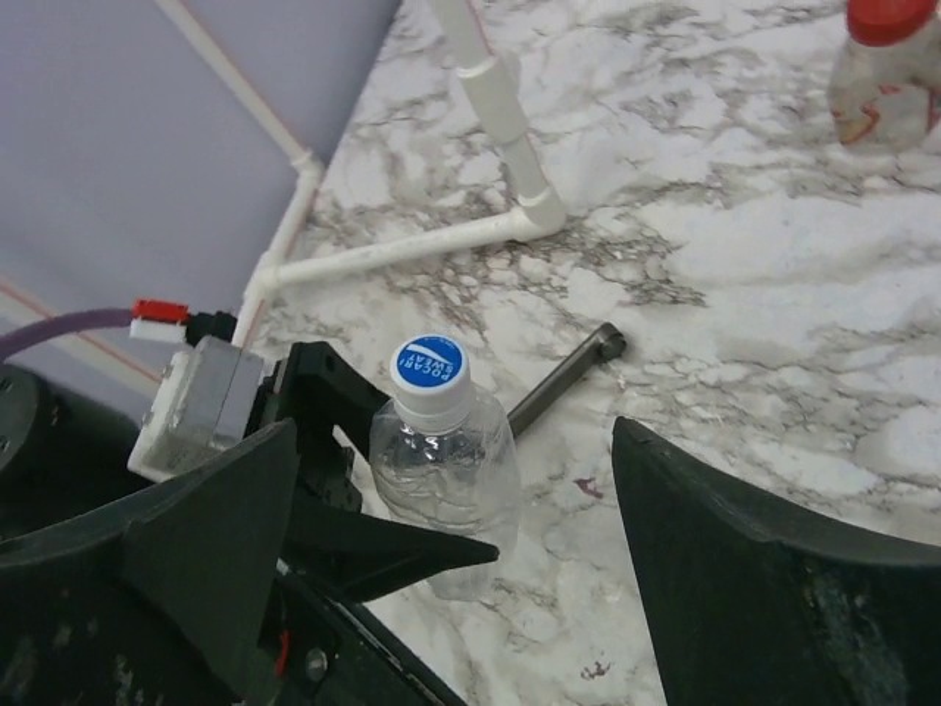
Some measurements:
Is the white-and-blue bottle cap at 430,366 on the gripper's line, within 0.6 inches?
no
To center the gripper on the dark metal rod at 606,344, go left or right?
Right, judging by the image.
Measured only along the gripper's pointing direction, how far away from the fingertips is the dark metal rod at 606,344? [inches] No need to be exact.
Something like 9 inches.
